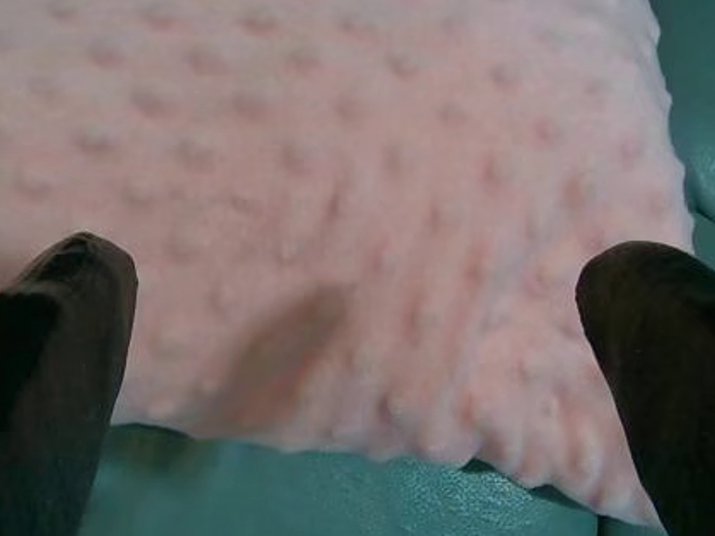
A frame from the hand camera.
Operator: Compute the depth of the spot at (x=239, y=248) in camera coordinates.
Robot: 0.179 meters
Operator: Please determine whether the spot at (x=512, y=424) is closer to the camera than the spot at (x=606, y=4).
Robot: yes
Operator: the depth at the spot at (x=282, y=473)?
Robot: 0.244 meters
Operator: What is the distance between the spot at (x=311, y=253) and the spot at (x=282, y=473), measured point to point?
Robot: 0.099 meters
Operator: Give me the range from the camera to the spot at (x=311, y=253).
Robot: 0.181 meters
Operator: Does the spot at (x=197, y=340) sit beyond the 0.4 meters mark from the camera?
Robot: no
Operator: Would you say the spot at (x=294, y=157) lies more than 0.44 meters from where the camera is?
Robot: no
